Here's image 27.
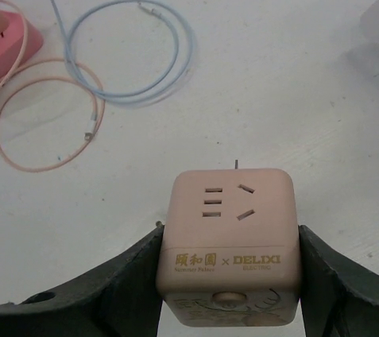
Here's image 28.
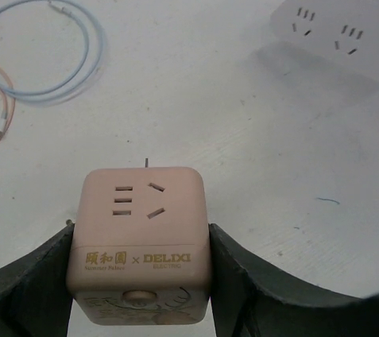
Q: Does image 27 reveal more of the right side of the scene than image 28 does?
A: No.
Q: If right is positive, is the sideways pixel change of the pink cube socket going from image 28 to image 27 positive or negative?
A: Positive.
